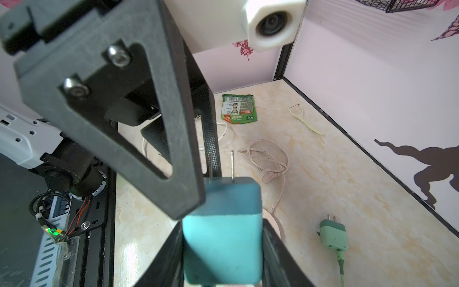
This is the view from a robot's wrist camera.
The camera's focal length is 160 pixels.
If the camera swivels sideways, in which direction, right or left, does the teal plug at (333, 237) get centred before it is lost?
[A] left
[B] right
[B]
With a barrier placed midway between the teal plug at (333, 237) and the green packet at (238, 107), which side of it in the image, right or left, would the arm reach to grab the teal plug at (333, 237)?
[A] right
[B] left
[A]
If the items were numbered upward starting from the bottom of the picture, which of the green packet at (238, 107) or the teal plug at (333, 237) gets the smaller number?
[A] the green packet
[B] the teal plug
[B]
